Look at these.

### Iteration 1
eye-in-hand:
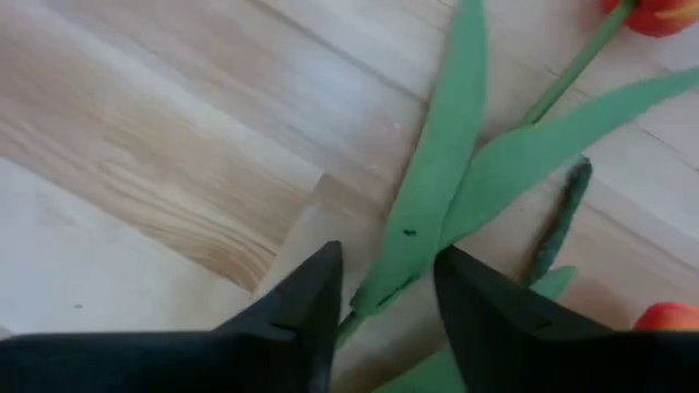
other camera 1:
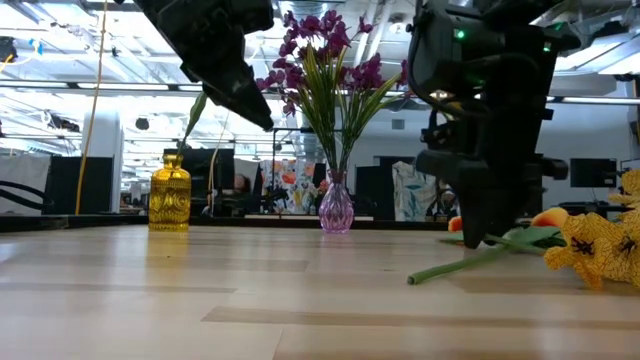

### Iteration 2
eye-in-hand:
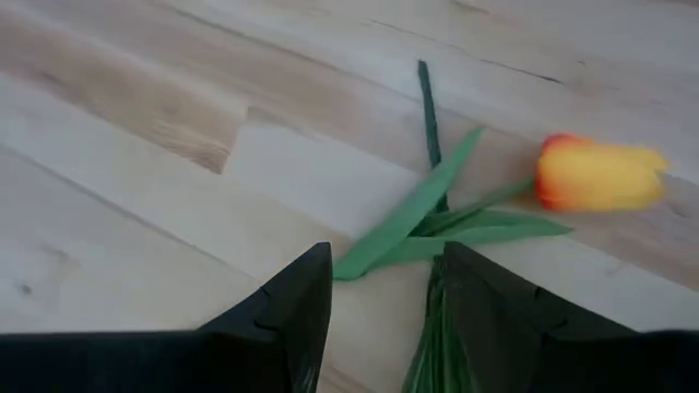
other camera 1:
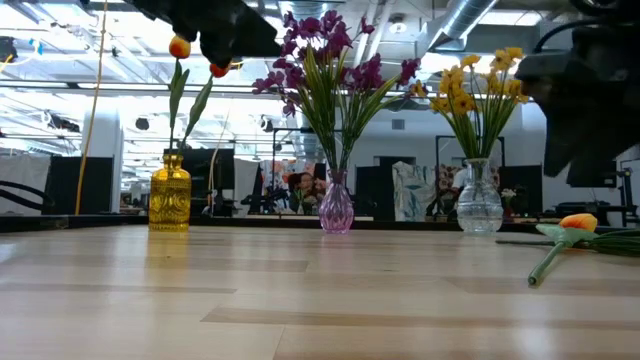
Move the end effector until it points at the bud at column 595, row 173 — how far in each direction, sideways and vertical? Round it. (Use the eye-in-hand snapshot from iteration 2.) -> Right 9 centimetres, then up 2 centimetres.
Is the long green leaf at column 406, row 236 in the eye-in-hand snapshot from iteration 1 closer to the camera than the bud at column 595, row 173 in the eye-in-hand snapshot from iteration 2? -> Yes.
